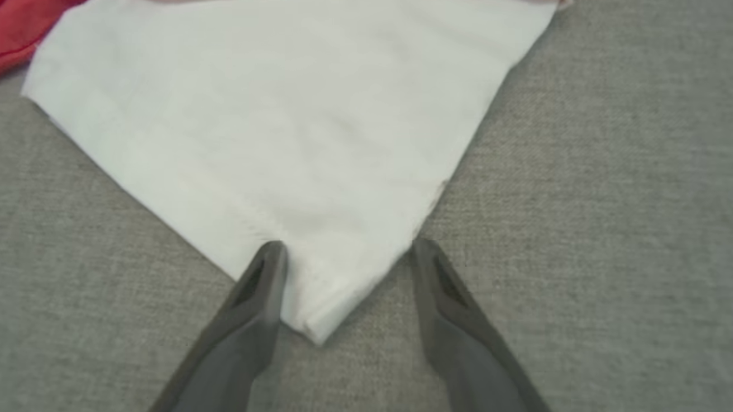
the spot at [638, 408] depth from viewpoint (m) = 0.08
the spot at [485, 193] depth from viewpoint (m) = 0.10
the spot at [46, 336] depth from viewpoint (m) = 0.09
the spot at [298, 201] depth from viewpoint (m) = 0.11
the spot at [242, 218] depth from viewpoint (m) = 0.11
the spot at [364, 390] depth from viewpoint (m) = 0.08
